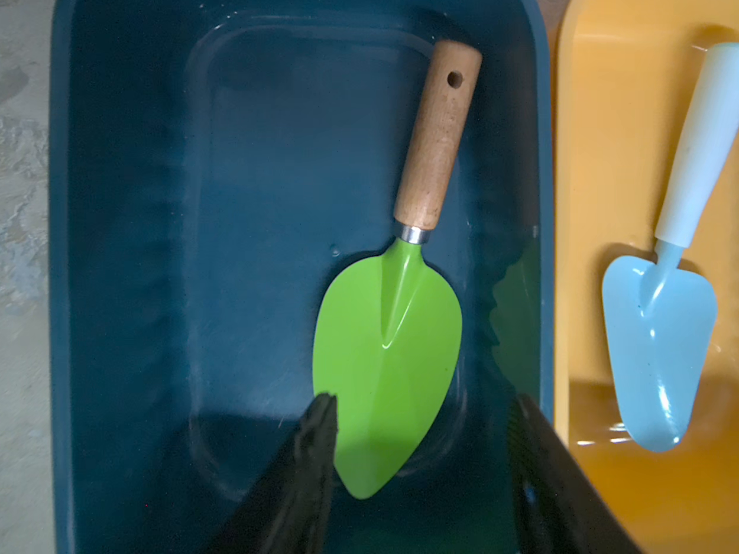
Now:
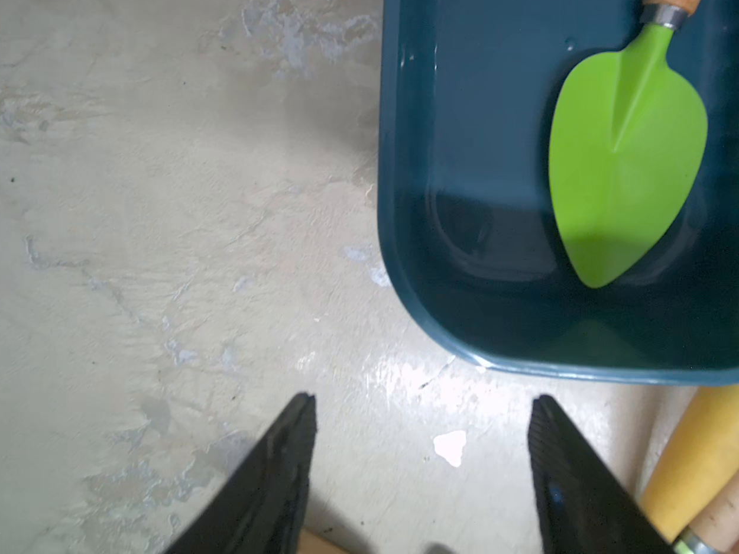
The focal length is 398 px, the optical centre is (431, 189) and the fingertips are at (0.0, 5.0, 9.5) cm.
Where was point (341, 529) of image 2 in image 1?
out of view
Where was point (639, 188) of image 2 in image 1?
[407, 381]
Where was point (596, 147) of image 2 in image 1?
[367, 345]
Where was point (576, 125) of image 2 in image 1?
[344, 326]
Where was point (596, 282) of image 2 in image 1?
[367, 492]
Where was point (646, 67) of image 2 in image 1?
[401, 271]
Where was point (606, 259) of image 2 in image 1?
[378, 463]
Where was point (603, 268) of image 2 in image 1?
[375, 475]
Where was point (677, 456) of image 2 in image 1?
out of view
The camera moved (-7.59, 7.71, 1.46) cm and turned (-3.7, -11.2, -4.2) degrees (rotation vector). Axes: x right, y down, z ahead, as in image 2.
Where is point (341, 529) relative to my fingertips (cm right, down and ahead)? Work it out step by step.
Same point in image 1: out of view, so can't triangulate
Estimated depth ≈ 20.9 cm
Right of the camera ≈ -4.7 cm
Down from the camera ≈ 16.7 cm
From the fingertips = (right, down, depth) − fingertips = (-4.7, 16.7, 20.9) − (0.0, 5.0, 9.5) = (-4.7, 11.7, 11.4) cm
Between the fingers? no
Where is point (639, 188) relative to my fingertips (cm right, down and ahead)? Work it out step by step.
Same point in image 1: (407, 381)
Lens distortion: small
Without the rotation = (407, 381) rotated by (3.7, 11.2, 4.2) degrees = (472, 352)
Shift in x = 472 − 639 = -167 px
Pixels from centre = 472 − 431 = 41 px
Depth = (focal length × move right − pixels from centre × move ahead) / shift = (398 × (-7.59) − 41 × 1.46) / (-167) = (-3020.82 − 59.86) / (-167) = -3080.68 / (-167) = 18.4 cm
Right of the camera = (x − centre x) × depth / focal length = (639 − 431) × 18.4 / 398 = 9.6 cm
Down from the camera = (y − centre y) × depth / focal length = (188 − 189) × 18.4 / 398 = 0.0 cm
From the fingertips = (right, down, depth) − fingertips = (9.6, 0.0, 18.4) − (0.0, 5.0, 9.5) = (9.6, -5.0, 8.9) cm
Between the fingers? no
